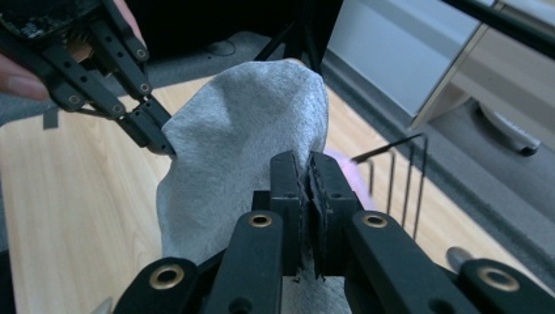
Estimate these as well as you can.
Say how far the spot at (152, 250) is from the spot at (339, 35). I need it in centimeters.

roughly 166.6 centimetres

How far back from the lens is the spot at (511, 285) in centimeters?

roughly 5.1 centimetres

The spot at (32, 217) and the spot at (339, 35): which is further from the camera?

the spot at (339, 35)

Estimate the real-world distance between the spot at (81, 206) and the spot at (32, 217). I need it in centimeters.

roughly 5.6 centimetres

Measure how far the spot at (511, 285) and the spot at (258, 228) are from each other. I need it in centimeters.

roughly 5.0 centimetres

